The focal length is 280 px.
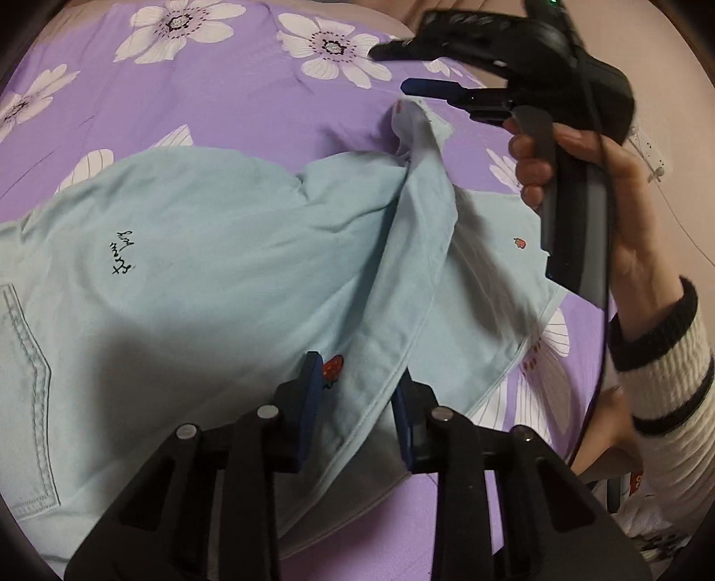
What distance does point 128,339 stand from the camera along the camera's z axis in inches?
3.30

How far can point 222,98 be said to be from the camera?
0.641ft

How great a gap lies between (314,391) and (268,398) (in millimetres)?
25

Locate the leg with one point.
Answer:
(420, 121)

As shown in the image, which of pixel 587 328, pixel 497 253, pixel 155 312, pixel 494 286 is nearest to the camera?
pixel 155 312

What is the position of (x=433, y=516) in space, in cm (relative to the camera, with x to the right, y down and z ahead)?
(3.9, 11.7, 10.2)

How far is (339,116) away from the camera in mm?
254

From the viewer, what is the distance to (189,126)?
0.161 metres

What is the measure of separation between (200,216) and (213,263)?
3.1cm

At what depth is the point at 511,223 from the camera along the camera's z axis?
27.8 centimetres

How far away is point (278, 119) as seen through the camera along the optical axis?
20.8 centimetres

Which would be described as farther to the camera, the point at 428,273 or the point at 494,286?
the point at 494,286

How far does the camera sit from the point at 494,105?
0.496 feet

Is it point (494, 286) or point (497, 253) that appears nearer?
point (494, 286)

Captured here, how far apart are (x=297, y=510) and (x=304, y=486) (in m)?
0.012

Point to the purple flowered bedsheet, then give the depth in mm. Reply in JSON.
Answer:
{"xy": [215, 98], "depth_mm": 191}

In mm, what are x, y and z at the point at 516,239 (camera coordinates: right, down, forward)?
(177, -59, 268)

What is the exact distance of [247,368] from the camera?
105 millimetres

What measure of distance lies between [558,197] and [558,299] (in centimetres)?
20.5
